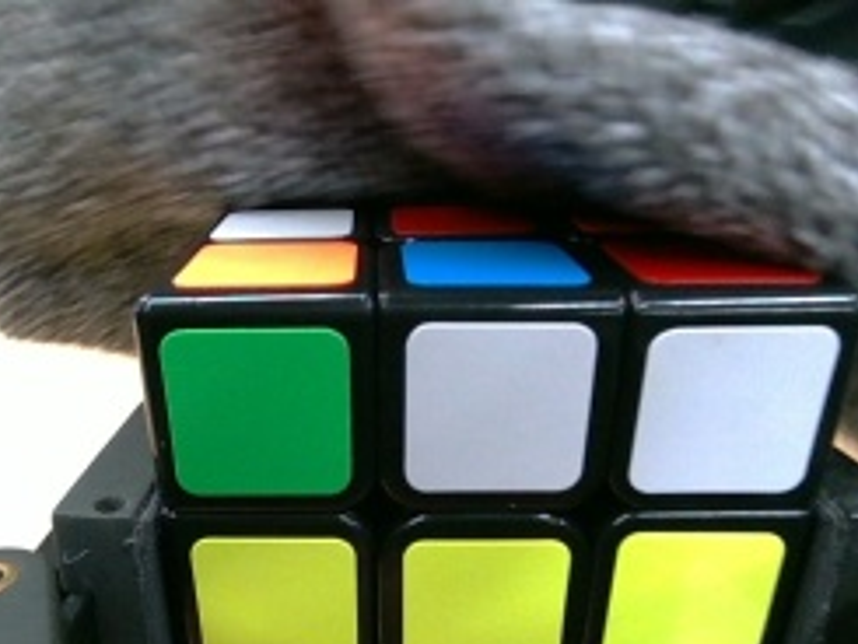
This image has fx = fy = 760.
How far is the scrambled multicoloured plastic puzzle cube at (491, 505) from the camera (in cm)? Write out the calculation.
Physical size ≈ 6.1 cm
Opposite edges: (166, 505), (807, 505)
Size in the image = 807 − 166 = 641 px
Depth = focal length × physical size ÷ size in the image = 760 × 6.1 ÷ 641 = 7.2 cm
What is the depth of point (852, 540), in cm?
6.9
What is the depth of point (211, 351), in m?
0.066
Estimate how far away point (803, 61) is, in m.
0.075
